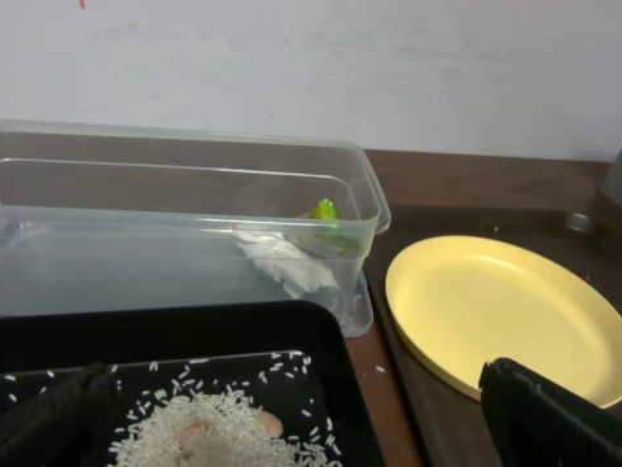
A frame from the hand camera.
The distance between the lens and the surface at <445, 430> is 10.2 inches.
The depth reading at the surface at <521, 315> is 13.7 inches.
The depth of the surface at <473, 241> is 15.9 inches.
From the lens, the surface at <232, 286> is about 11.1 inches away.
